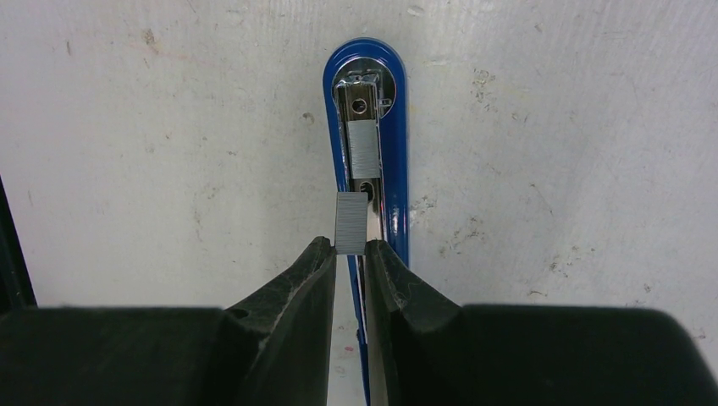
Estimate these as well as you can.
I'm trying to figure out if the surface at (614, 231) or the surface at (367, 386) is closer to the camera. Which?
the surface at (614, 231)
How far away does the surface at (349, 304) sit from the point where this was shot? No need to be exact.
about 22 centimeters
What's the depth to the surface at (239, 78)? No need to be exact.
about 17 centimeters
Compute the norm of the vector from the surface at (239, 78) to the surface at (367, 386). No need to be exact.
about 20 centimeters
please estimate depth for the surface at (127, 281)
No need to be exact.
about 23 centimeters
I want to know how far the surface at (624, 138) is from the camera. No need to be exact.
about 17 centimeters
